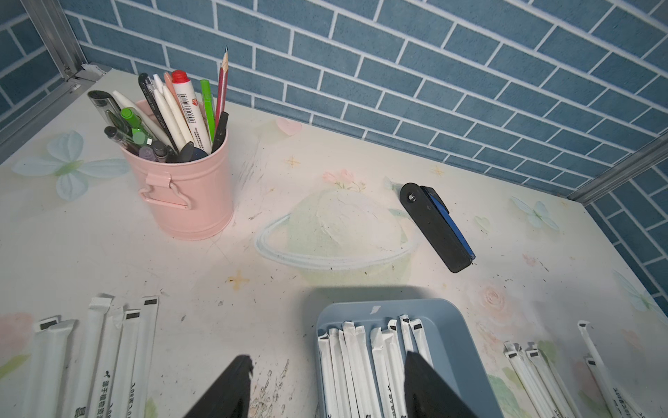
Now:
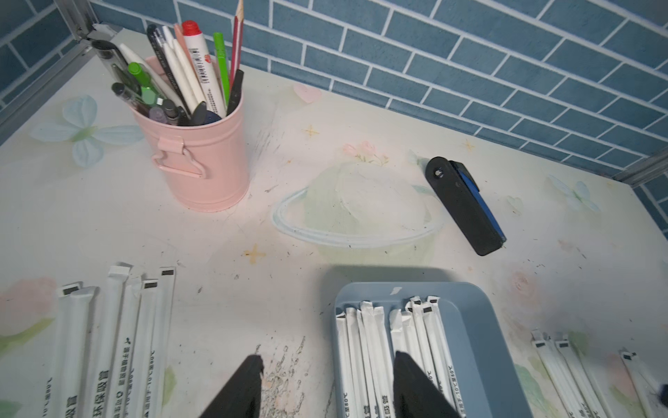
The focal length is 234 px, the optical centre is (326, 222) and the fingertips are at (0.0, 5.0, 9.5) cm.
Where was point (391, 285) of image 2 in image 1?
[371, 304]
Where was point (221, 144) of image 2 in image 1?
[207, 177]
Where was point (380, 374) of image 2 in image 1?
[363, 393]
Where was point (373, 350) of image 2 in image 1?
[356, 369]
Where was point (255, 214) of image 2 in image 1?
[239, 241]
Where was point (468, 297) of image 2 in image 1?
[443, 313]
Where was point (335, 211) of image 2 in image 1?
[317, 235]
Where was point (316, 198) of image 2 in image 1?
[298, 223]
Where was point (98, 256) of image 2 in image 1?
[80, 288]
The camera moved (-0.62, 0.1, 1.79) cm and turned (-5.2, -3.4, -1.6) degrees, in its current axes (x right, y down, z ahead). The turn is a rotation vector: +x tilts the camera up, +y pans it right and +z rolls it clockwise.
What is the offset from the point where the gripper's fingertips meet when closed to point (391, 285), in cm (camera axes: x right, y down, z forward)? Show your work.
Match in image 1: (371, 304)
Lens distortion: small
With the camera's turn undone = (371, 304) rotated by (5.2, 3.4, 1.6) degrees = (382, 283)
Disparity in x = 382 - 391 = -9 px, too small to triangulate
Estimated depth ≈ 25.6 cm
Right of the camera ≈ 7.1 cm
Down from the camera ≈ 6.4 cm
From the fingertips = (right, down, depth) - fingertips = (7.1, 6.4, 25.6) - (0.0, 5.0, 9.5) = (7.1, 1.4, 16.1) cm
Between the fingers? no
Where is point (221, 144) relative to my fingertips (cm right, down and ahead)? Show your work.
Match in image 1: (207, 177)
Lens distortion: small
With the camera's turn undone = (207, 177) rotated by (5.2, 3.4, 1.6) degrees = (223, 153)
Disparity in y = 153 - 144 = 9 px, too small to triangulate
Estimated depth ≈ 21.5 cm
Right of the camera ≈ -9.6 cm
Down from the camera ≈ -6.8 cm
From the fingertips = (right, down, depth) - fingertips = (-9.6, -6.8, 21.5) - (0.0, 5.0, 9.5) = (-9.6, -11.8, 12.0) cm
Between the fingers? no
